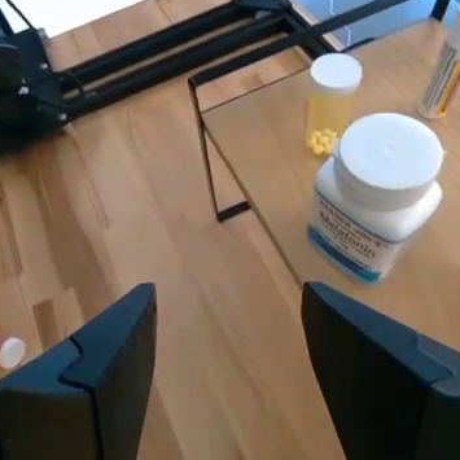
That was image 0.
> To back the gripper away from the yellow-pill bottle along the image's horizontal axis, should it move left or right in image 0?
left
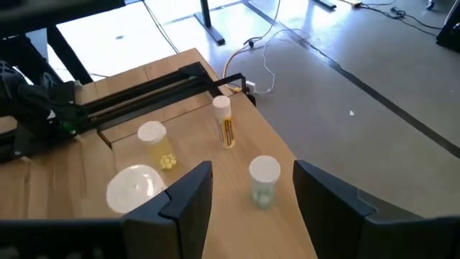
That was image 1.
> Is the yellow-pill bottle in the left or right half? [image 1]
left
